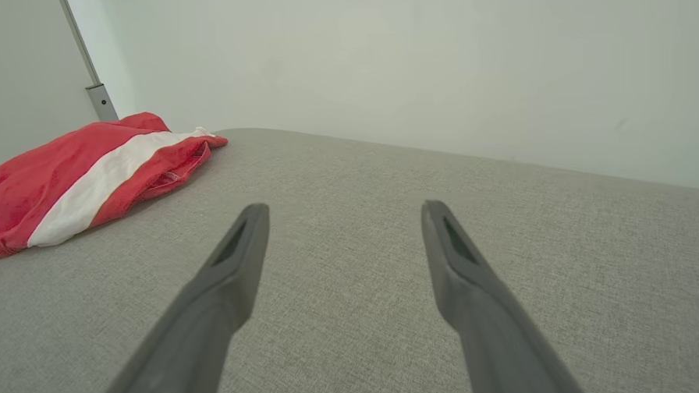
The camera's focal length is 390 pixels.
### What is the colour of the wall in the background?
Pale greenish white

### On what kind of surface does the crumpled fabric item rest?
The crumpled fabric item rests on a flat, textured grey surface.

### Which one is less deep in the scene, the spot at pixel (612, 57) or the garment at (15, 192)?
garment at (15, 192)

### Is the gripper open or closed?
The gripper is open.

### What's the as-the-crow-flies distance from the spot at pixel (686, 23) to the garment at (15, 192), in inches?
27.9

